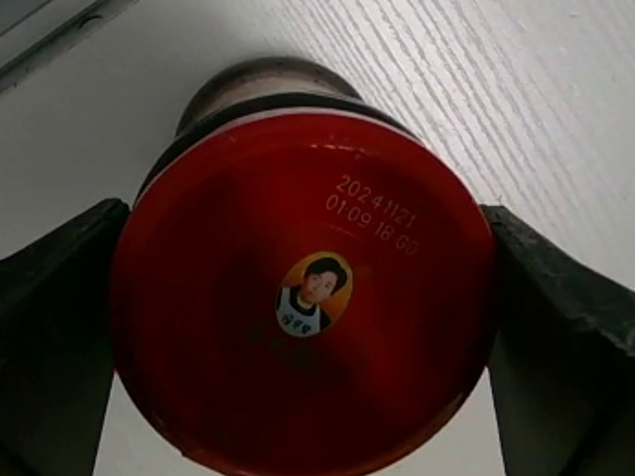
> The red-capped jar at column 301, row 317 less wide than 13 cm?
yep
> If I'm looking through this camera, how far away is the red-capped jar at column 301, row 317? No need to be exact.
About 12 cm.
